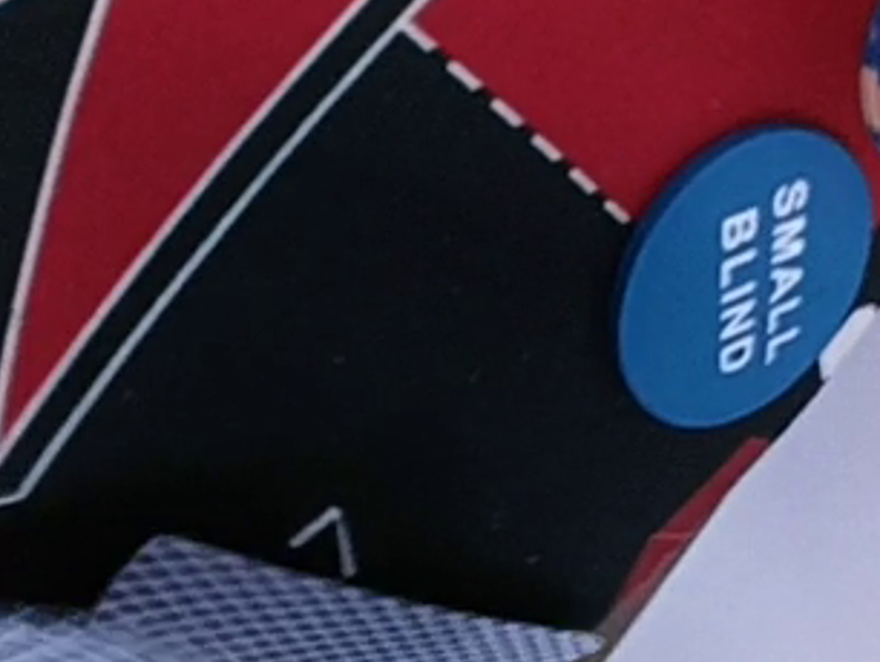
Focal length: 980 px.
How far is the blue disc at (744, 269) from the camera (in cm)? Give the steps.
Actual span ≈ 4.8 cm
Endpoints: (650, 410), (831, 139)
Apparent span = √((831 − 650)² + (410 − 139)²) = 326 px
Distance from the camera = focal length × actual span / apparent span = 980 × 4.8 / 326 = 14.4 cm
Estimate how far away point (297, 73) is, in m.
0.094
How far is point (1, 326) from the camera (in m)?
0.094
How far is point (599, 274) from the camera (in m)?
0.129
